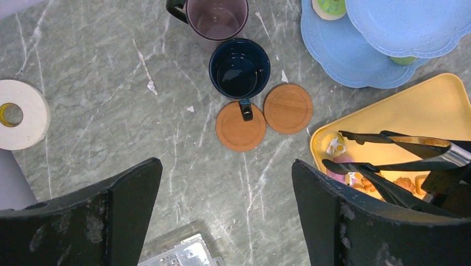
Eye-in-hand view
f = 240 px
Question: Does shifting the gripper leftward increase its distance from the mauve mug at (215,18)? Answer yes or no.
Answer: No

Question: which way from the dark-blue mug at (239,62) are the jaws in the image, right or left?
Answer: Left

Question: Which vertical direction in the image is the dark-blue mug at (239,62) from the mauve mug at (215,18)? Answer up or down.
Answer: Down

